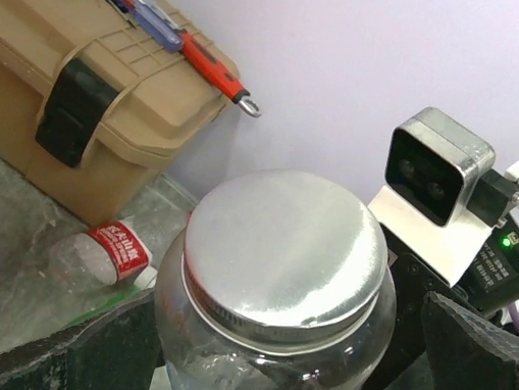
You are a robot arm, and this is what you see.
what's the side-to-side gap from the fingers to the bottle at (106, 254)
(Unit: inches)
8.9 inches left

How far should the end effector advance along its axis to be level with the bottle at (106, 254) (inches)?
Roughly 8.7 inches

